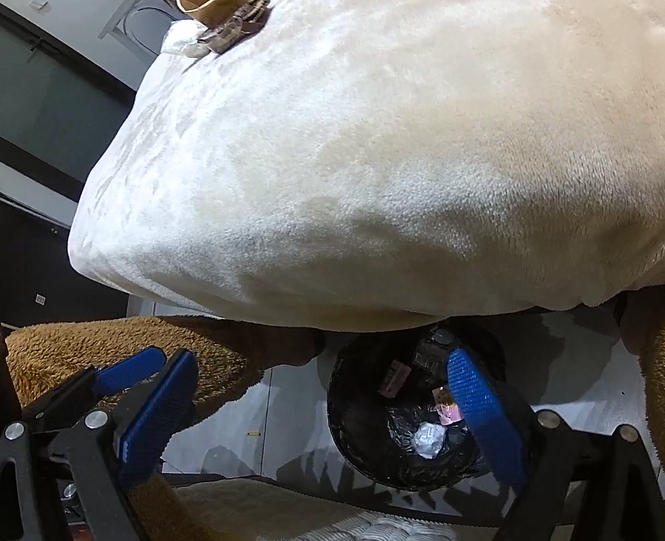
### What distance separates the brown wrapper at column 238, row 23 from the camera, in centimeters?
around 20.4 centimeters

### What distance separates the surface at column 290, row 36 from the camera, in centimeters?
around 17.5 centimeters

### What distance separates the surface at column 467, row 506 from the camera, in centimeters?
around 39.6 centimeters

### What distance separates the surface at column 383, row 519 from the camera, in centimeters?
around 34.0 centimeters

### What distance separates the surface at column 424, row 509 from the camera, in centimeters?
around 43.0 centimeters

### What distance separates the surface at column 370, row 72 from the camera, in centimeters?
around 12.9 centimeters

